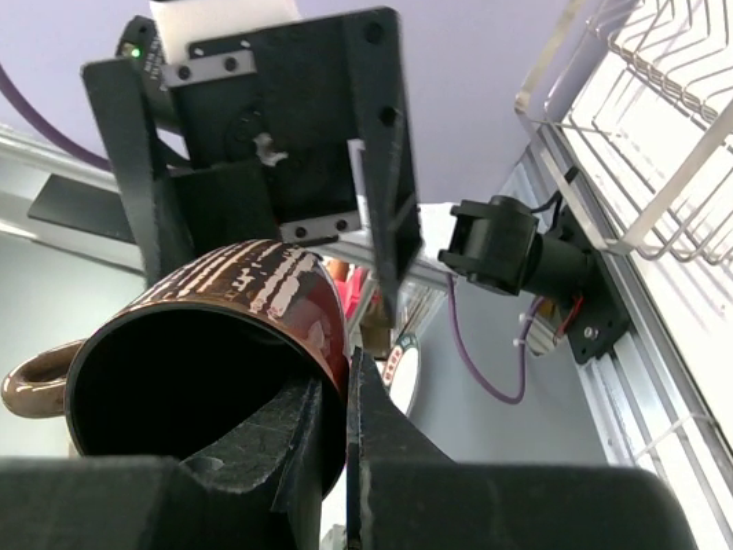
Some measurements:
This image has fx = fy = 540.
Query: Depth comparison between pixel x=677, y=422 and pixel x=301, y=96: which is farther?
Result: Pixel x=677, y=422.
Query: How far is pixel x=143, y=197 from me, looking through this camera? [cm] Write numbers in words.
Result: Twenty centimetres.
Query: the camera and pixel x=151, y=303 less than 27 centimetres apart?
Result: Yes.
Query: Say which is more distant from the camera: pixel x=487, y=304 or pixel x=6, y=191.
Result: Pixel x=6, y=191.
Query: Camera distance of pixel x=587, y=164? [cm] Write numbers in words.
Result: Sixty-four centimetres.
Query: Length of the straight line joining pixel x=151, y=303 and pixel x=587, y=164? [cm] Write numbers in words.
Result: Sixty-two centimetres.
